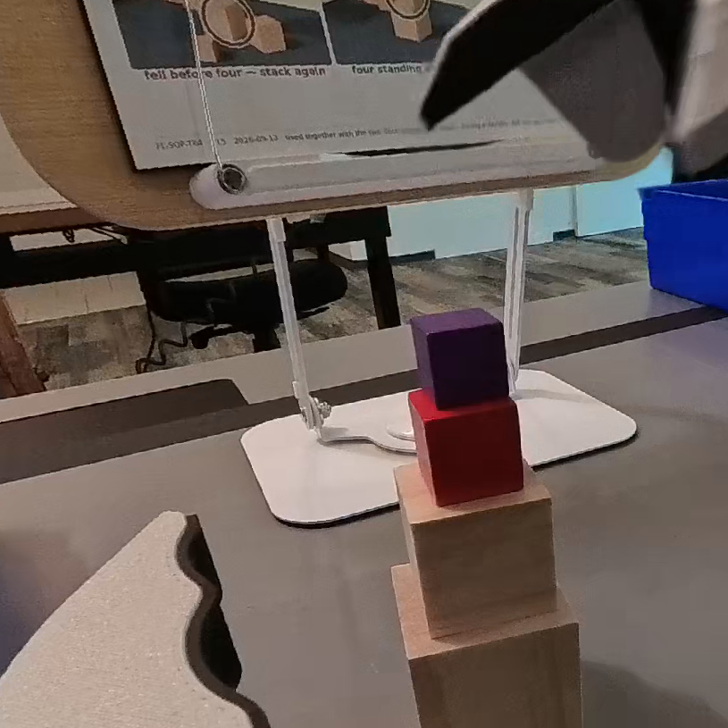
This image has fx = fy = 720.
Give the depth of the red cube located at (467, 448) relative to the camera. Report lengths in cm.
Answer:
18.8
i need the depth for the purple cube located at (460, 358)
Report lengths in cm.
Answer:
18.7
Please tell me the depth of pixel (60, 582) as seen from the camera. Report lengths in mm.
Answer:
369
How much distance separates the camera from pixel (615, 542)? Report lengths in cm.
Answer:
31.4
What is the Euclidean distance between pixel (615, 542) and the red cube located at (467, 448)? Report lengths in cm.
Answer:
16.7
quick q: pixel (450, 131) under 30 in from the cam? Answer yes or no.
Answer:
yes
